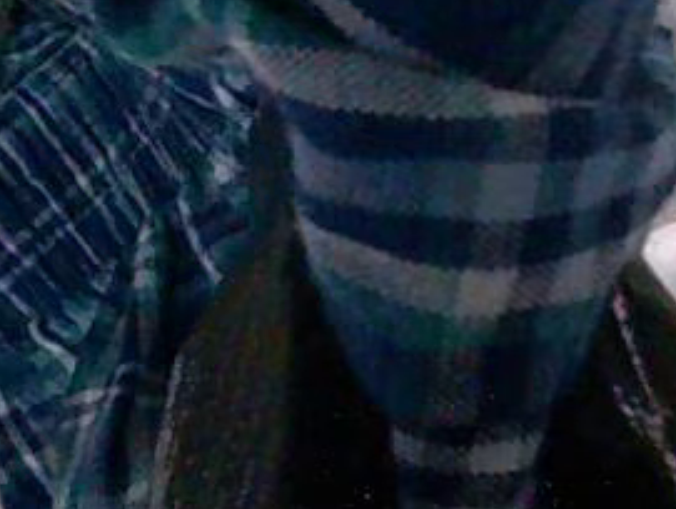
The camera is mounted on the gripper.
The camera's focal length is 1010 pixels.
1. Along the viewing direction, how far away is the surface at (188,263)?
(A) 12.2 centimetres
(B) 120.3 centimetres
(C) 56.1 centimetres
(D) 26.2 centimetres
(A)
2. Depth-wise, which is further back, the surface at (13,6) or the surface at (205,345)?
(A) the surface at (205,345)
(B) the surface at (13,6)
(B)
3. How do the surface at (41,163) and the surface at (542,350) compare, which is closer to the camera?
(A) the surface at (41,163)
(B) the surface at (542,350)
(B)
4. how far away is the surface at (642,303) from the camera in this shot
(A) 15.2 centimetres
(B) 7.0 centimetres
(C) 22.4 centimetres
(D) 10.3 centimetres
(B)
